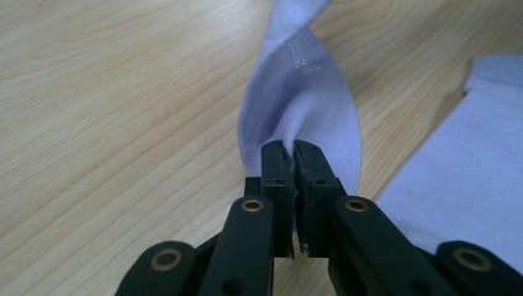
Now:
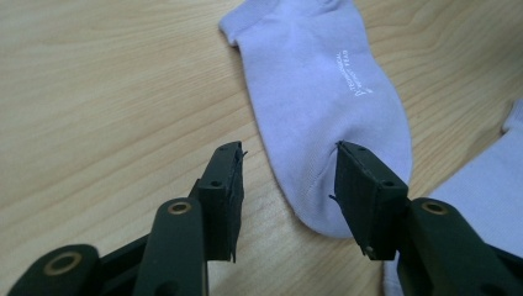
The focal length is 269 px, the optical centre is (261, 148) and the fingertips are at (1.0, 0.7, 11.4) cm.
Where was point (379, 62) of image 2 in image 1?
[333, 43]
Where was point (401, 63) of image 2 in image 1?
[356, 40]
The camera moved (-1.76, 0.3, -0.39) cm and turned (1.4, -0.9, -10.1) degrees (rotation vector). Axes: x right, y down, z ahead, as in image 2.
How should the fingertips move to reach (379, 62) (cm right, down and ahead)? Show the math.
Match in image 1: (333, 43)
Lens distortion: small
With the camera's turn undone = (333, 43) rotated by (-1.4, 0.9, 10.1) degrees = (354, 64)
Shift in x = 354 - 379 = -25 px
Pixels from centre = 354 - 261 = 93 px
Depth = (focal length × move right - pixels from centre × move ahead) / shift = (269 × (-1.76) - 93 × (-0.39)) / (-25) = (-473.44 - (-36.27)) / (-25) = -437.17 / (-25) = 17.5 cm
Right of the camera = (x - centre x) × depth / focal length = (379 - 261) × 17.5 / 269 = 7.7 cm
Down from the camera = (y - centre y) × depth / focal length = (62 - 148) × 17.5 / 269 = -5.6 cm
From the fingertips = (right, down, depth) - fingertips = (7.7, -5.6, 17.5) - (1.0, 0.7, 11.4) = (6.7, -6.3, 6.1) cm
Between the fingers? no
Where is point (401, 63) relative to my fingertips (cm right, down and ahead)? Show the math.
Match in image 1: (356, 40)
Lens distortion: small
With the camera's turn undone = (356, 40) rotated by (-1.4, 0.9, 10.1) degrees = (377, 65)
Shift in x = 377 - 401 = -24 px
Pixels from centre = 377 - 261 = 116 px
Depth = (focal length × move right - pixels from centre × move ahead) / shift = (269 × (-1.76) - 116 × (-0.39)) / (-24) = (-473.44 - (-45.24)) / (-24) = -428.2 / (-24) = 17.8 cm
Right of the camera = (x - centre x) × depth / focal length = (401 - 261) × 17.8 / 269 = 9.3 cm
Down from the camera = (y - centre y) × depth / focal length = (63 - 148) × 17.8 / 269 = -5.6 cm
From the fingertips = (right, down, depth) - fingertips = (9.3, -5.6, 17.8) - (1.0, 0.7, 11.4) = (8.3, -6.3, 6.4) cm
Between the fingers? no
